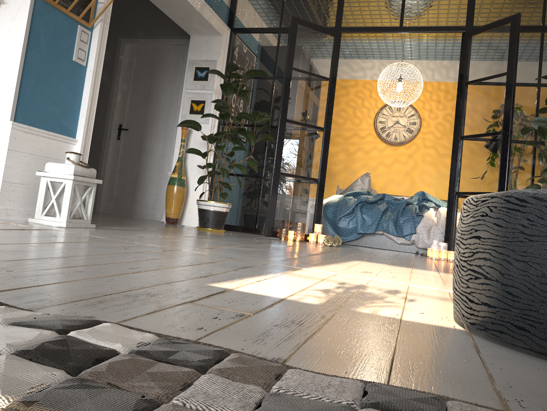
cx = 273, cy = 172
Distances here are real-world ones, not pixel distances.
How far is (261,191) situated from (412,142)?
3255 mm

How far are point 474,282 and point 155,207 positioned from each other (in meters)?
5.18

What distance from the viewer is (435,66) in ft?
24.6

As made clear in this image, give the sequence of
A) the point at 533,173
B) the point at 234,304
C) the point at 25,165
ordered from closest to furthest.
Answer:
the point at 234,304 < the point at 25,165 < the point at 533,173

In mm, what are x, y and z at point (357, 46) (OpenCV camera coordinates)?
(1293, -1959, 7312)

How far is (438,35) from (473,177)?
2.86 metres

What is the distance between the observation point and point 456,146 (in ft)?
15.4

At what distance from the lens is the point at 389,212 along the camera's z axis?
5397 millimetres

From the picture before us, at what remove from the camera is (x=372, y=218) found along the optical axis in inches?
208

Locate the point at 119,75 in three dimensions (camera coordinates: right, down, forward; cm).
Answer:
(-202, -128, 621)

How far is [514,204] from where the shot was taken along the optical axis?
1019 millimetres

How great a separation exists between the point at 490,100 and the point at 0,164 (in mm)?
4064

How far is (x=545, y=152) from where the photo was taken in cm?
385

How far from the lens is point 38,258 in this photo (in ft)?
4.89

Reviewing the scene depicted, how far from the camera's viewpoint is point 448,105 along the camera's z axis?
7364mm

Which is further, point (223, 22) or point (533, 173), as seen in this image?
point (223, 22)

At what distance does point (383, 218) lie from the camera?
17.3ft

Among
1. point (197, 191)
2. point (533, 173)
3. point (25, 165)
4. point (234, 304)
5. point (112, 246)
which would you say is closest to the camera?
point (234, 304)

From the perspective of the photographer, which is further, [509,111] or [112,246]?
[509,111]

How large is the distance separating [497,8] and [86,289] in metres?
4.96

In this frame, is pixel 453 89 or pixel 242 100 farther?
pixel 453 89

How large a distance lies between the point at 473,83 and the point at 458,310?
157 inches

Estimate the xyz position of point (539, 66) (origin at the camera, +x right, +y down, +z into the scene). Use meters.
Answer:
(2.59, -1.04, 4.60)
